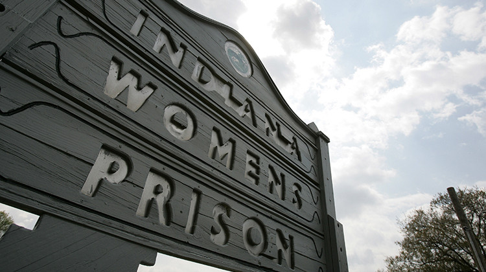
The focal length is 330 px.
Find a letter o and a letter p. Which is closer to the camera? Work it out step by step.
Letter o: pixel (250, 241), depth ≈ 138.6 cm
Letter p: pixel (105, 171), depth ≈ 104.8 cm
Depths: 104.8 < 138.6
Answer: letter p
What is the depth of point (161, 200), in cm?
115.5
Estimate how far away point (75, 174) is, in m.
0.975
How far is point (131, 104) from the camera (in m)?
1.196
